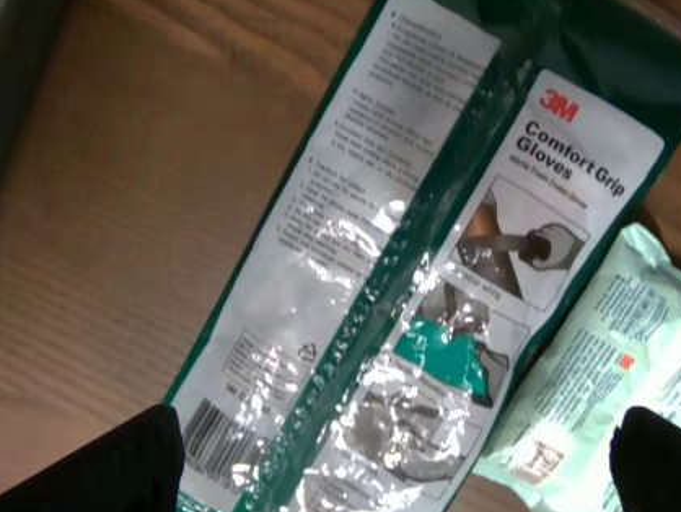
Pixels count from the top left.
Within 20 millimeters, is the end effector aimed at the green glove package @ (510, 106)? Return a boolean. false
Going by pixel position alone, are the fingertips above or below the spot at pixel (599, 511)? In the frame, the fingertips are above the spot at pixel (599, 511).
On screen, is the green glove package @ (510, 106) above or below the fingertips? In the camera image, the green glove package @ (510, 106) is above the fingertips.
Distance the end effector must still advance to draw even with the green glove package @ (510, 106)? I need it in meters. Roughly 0.143 meters ahead of the tips.
